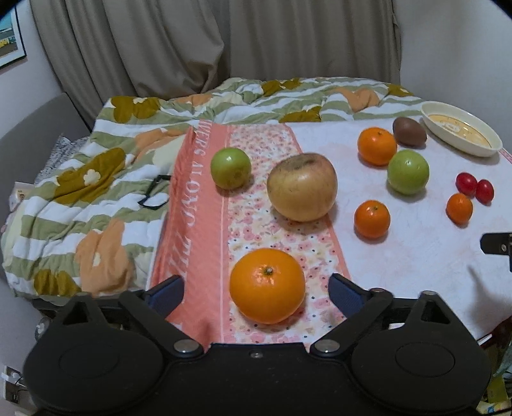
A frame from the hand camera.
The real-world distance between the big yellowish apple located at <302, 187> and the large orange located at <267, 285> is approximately 96 millimetres.
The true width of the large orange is 55 millimetres.
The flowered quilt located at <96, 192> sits 715 millimetres from the camera.
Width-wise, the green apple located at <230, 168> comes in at 50 millimetres.
